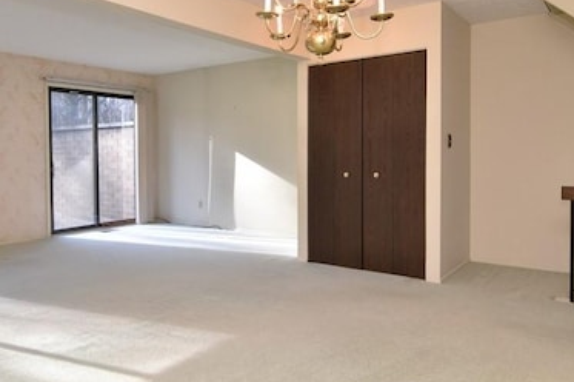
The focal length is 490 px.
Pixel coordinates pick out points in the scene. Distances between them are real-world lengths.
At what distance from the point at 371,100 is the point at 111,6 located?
102 inches

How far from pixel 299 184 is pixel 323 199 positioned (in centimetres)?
35

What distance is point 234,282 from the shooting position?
4.38 m

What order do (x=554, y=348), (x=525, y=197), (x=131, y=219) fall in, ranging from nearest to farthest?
(x=554, y=348) → (x=525, y=197) → (x=131, y=219)

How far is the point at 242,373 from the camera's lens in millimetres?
2596

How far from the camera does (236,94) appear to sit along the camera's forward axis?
7.26 metres

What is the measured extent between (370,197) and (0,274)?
3.64 m

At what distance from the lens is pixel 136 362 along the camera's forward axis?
270cm

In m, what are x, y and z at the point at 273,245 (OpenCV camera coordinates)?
(-0.19, 0.68, 6.19)

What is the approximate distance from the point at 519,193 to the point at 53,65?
6075 millimetres

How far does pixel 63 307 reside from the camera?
3.63m

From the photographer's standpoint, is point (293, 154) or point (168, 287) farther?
point (293, 154)

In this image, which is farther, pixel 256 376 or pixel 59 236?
pixel 59 236

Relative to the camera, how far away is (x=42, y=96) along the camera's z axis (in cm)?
641

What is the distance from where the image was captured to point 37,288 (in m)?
4.12

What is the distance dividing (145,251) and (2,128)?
8.25ft

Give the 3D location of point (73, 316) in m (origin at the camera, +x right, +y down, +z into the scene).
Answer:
(-1.53, 0.89, 3.43)

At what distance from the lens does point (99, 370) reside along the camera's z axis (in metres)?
2.60

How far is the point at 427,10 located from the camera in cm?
437

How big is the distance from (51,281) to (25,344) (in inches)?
60.7

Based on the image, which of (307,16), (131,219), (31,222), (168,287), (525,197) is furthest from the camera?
(131,219)

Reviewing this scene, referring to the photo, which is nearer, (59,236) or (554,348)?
(554,348)

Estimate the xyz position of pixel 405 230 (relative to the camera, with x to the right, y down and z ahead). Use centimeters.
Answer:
(109, 36, 464)
